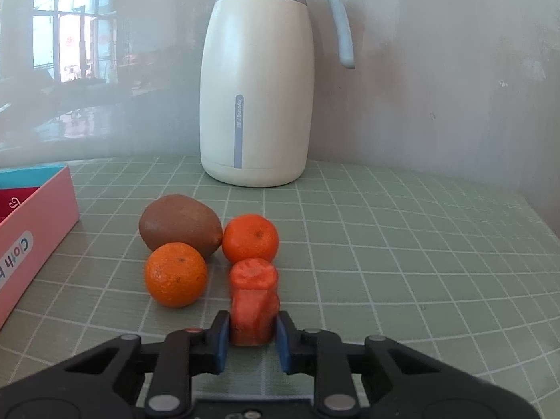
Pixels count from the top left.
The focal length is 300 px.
Q: Any idea how wide the tangerine at [176, 272] is?
[A] 7.8cm
[B] 1.8cm
[C] 16.4cm
[D] 3.7cm
A: D
Q: Please determine how far apart the tangerine at [176, 272] and the kiwi at [180, 218] are.
[A] 7.8cm
[B] 2.5cm
[C] 4.4cm
A: C
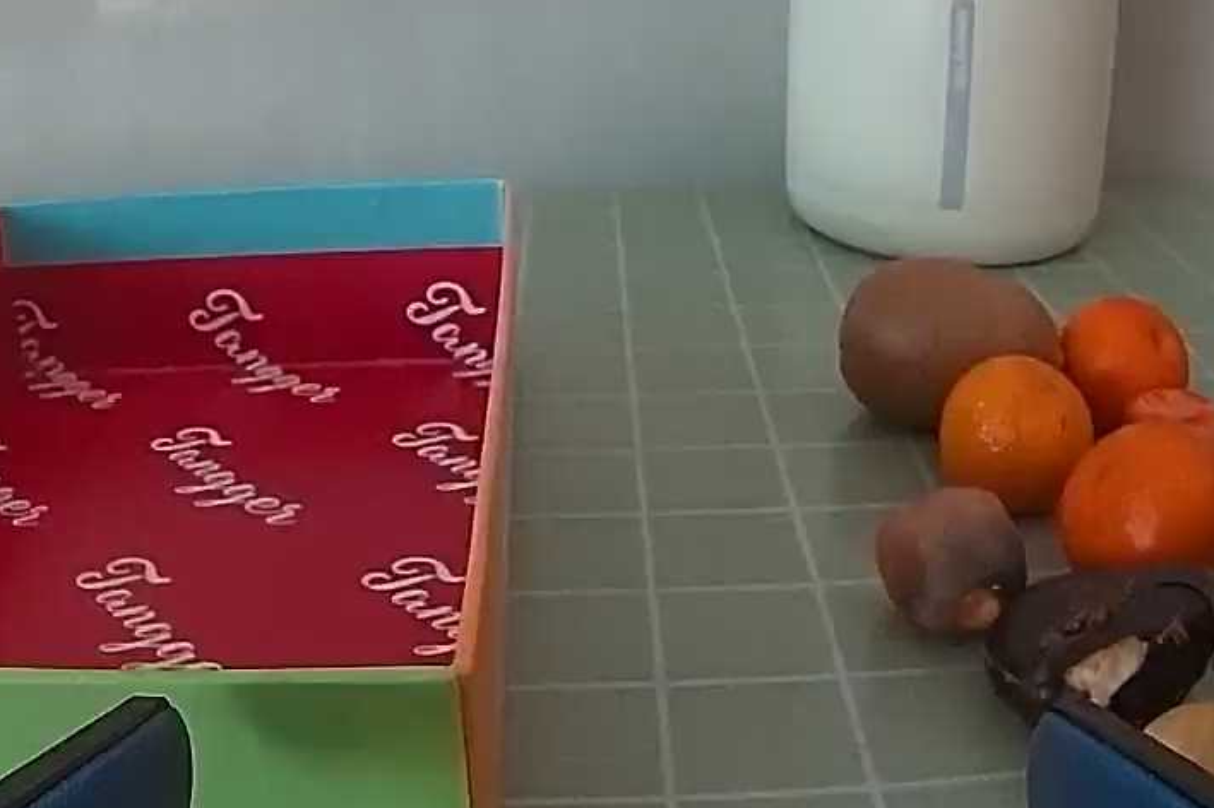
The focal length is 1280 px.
Q: Any idea how wide the small brown fruit at [952, 552] is?
[A] 1.9cm
[B] 3.0cm
A: B
Q: Please determine how far apart the small brown fruit at [952, 552] and the box at [163, 444] are.
[A] 21.2cm
[B] 39.6cm
A: A
